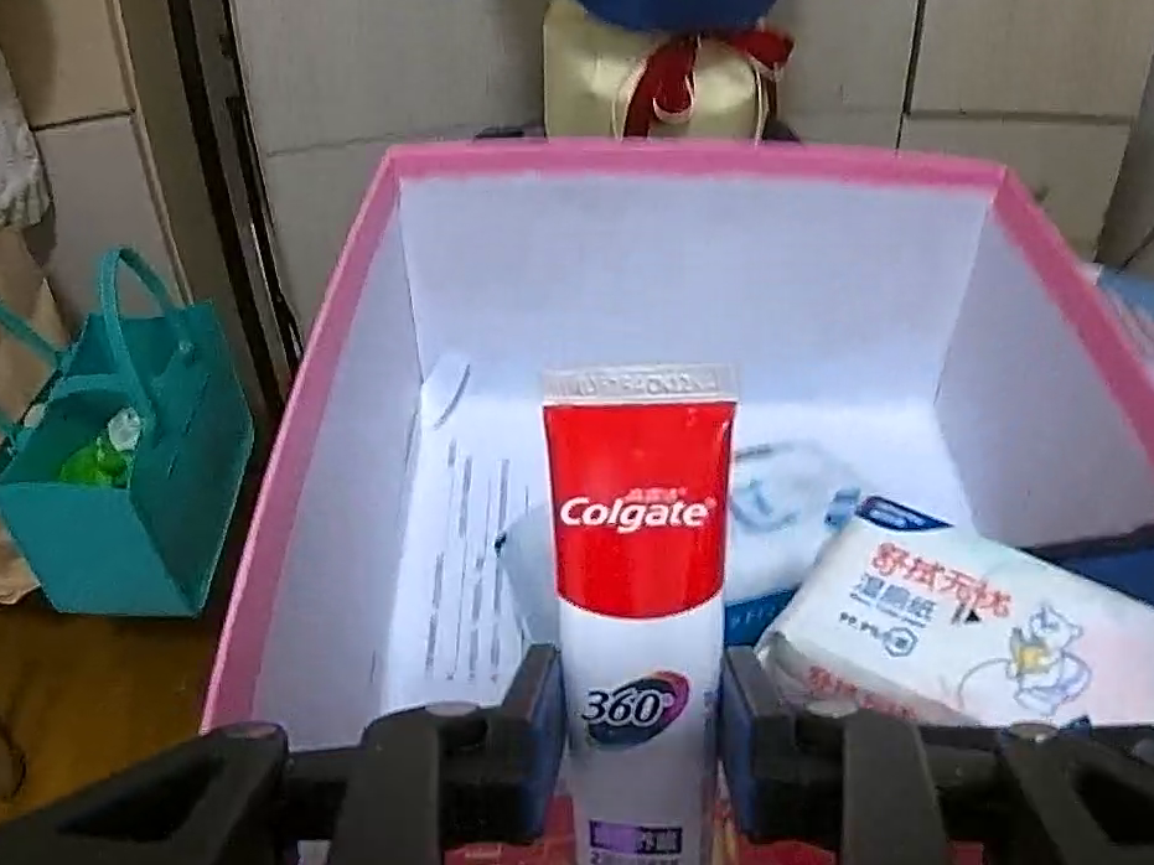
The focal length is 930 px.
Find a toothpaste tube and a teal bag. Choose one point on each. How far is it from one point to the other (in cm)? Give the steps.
Toothpaste tube: pixel (640, 440), depth ≈ 14.5 cm
Teal bag: pixel (110, 552), depth ≈ 77.8 cm
Offset in the image plane ≈ 50.5 cm
Depth offset = 77.8 − 14.5 = 63.3 cm
Straight-line distance = √(offset in the image plane² + depth offset²) = √(50.5² + 63.3²) = 81.0 cm
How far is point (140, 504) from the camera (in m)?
0.755
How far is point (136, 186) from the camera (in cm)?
98.5
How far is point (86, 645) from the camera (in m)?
1.026
